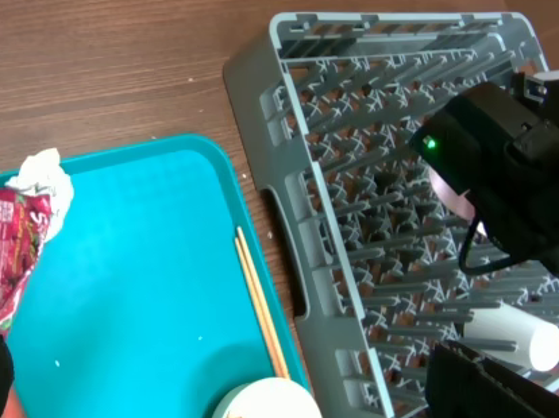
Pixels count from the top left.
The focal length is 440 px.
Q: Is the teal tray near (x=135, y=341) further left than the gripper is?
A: yep
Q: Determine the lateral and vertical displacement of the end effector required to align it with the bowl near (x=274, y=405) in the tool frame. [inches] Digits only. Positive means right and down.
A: 2.2, 12.4
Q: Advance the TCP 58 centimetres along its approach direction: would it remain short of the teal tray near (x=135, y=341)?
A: nope
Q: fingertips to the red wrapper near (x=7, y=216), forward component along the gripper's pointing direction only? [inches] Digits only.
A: 10.3
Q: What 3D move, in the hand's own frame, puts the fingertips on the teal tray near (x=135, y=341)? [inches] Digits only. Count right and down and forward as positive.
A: -3.3, 9.5, 10.0
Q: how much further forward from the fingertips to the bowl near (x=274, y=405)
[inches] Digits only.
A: 9.6
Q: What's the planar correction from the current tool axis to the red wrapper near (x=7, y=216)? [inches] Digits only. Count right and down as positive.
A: -7.2, 4.1
